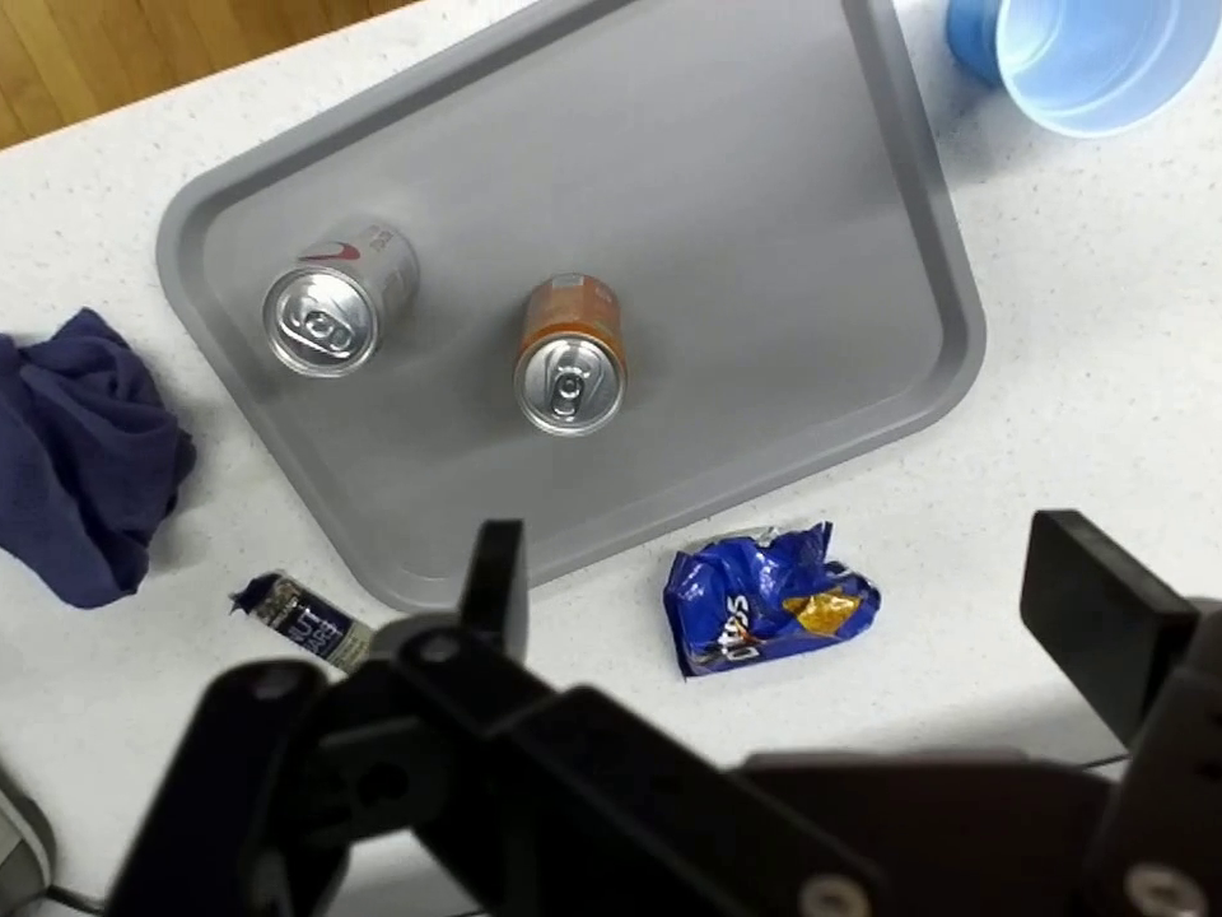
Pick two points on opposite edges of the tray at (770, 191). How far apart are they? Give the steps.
Real size ≈ 41.7 cm
Edges: (241, 413), (929, 135)
Apparent size = √((929 - 241)² + (413 - 135)²) = 742 px
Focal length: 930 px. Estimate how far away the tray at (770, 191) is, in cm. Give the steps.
Depth = focal length · real size / apparent size = 930 · 41.7 / 742 = 52.3 cm
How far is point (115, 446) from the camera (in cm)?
48.2
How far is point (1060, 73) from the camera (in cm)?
45.5
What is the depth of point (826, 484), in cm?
59.5
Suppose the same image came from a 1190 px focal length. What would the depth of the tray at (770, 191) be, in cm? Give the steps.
Depth = focal length · real size / apparent size = 1190 · 41.7 / 742 = 66.9 cm
